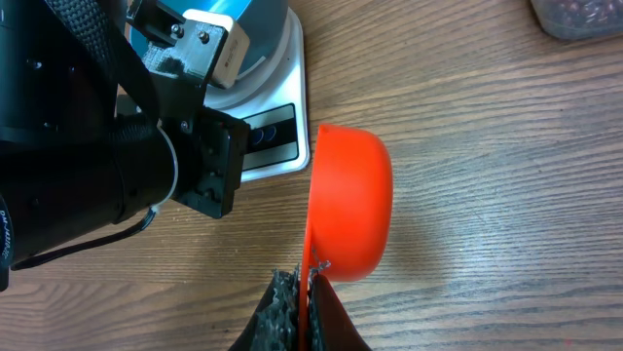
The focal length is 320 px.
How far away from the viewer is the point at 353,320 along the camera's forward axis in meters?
0.238

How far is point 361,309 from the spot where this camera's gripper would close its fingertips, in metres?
0.163

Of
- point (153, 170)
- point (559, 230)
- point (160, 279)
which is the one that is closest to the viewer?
point (153, 170)

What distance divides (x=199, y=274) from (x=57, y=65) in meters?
0.248

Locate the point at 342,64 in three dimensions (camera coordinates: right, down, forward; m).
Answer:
(0.033, -0.109, 0.315)

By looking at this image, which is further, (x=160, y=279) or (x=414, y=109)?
(x=160, y=279)

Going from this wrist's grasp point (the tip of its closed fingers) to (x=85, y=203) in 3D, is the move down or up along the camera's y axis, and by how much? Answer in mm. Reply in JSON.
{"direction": "up", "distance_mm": 21}

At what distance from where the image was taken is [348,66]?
0.310 m

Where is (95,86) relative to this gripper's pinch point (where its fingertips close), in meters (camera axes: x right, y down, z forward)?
(-0.084, -0.069, 0.029)

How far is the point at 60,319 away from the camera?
389mm

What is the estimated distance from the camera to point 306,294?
0.260 ft

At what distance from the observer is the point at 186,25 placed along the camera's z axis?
197mm

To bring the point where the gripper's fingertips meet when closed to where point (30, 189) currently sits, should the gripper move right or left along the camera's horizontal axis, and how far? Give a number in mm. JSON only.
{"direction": "left", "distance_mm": 110}

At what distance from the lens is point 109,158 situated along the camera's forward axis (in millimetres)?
154

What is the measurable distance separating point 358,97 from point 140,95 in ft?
0.641

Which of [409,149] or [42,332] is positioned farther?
[42,332]

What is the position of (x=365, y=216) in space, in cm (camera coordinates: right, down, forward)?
(1.8, 1.3, 9.8)

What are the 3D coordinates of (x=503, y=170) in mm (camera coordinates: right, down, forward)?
(139, -3, 224)

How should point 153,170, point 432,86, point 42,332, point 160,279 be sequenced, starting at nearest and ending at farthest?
point 153,170, point 432,86, point 160,279, point 42,332

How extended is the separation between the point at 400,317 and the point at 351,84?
20.5cm

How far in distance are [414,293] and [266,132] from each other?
19.0cm

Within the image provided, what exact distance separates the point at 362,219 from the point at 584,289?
180 mm

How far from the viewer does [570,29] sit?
0.706ft

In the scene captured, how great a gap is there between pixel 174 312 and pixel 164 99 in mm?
223

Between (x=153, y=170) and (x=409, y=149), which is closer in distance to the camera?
(x=153, y=170)

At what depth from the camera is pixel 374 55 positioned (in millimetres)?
302

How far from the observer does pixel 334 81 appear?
0.313 meters
